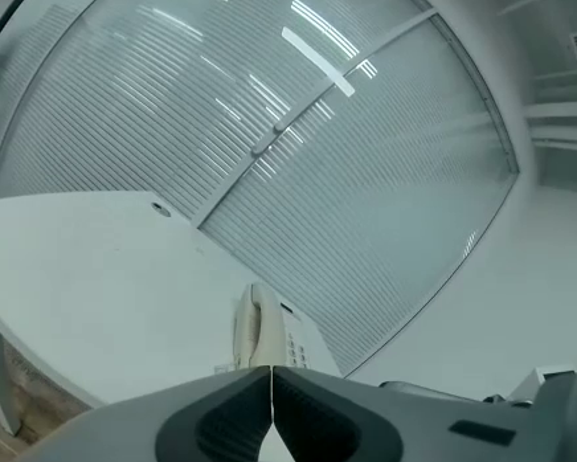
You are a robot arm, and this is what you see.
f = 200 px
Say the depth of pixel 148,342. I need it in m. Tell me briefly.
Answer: In camera coordinates, pixel 148,342 has a depth of 0.172 m.
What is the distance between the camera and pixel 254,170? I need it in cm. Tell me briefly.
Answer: The distance from the camera to pixel 254,170 is 69.6 cm.
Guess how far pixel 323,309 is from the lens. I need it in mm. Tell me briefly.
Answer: Along the camera's viewing axis, pixel 323,309 is 836 mm out.
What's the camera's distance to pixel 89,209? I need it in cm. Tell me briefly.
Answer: Pixel 89,209 is at a depth of 26.7 cm.
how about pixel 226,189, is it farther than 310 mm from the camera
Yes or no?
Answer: yes
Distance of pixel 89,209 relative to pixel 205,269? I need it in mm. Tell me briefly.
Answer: Between pixel 205,269 and pixel 89,209, the distance is 284 mm.
